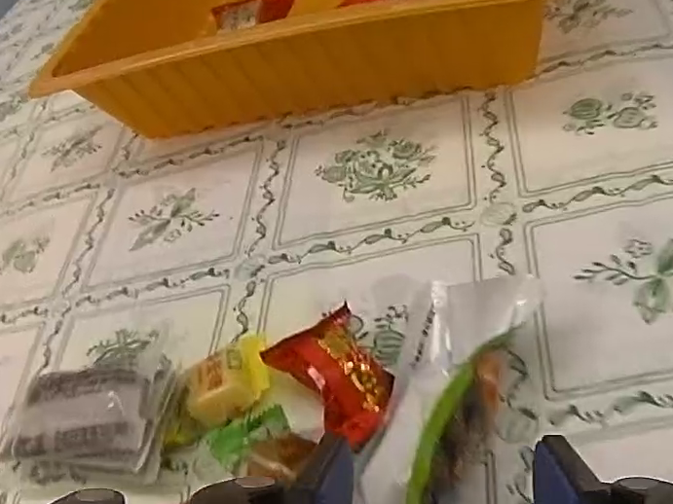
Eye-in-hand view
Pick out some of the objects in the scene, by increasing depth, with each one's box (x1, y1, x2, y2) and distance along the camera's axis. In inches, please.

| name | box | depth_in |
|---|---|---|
| red candy wrapper | [262, 306, 393, 449] | 8.4 |
| yellow wrapped candy | [184, 334, 270, 428] | 9.0 |

